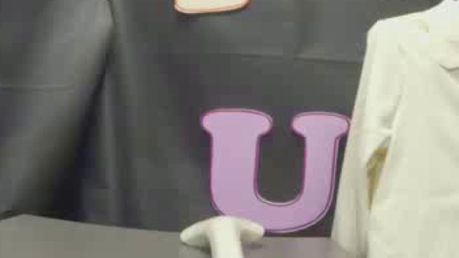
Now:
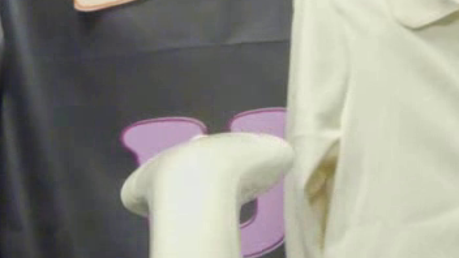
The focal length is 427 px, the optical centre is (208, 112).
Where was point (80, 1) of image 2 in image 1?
[180, 4]
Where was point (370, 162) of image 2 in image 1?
[409, 154]
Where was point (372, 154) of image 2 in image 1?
[410, 148]
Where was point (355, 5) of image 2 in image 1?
[411, 48]
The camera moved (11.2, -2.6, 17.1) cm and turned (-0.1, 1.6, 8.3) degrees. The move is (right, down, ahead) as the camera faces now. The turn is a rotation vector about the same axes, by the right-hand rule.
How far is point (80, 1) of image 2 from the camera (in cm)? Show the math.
Same point in image 1: (180, 4)
Lens distortion: too large to triangulate
Estimated depth ≈ 77.1 cm
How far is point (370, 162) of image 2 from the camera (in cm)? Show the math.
Same point in image 1: (409, 154)
Lens distortion: too large to triangulate
Estimated depth ≈ 35.2 cm
